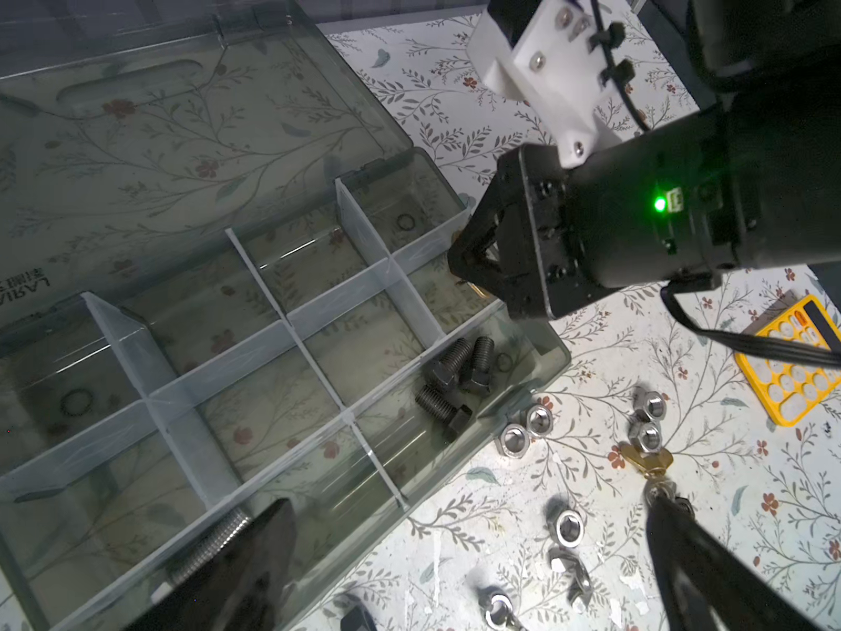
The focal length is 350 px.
Q1. Going straight to the brass wing nut seen at (645, 461) from the yellow calculator seen at (796, 390), does the wrist move toward the image's left or right side?
A1. left

Q2. If the gripper and the yellow calculator seen at (796, 390) were listed in the camera's left-to-right order, would the yellow calculator seen at (796, 390) come last?
A2. yes

Q3. Is the brass wing nut seen at (645, 461) in the direction the gripper goes when it moves right in the camera image?
A3. yes

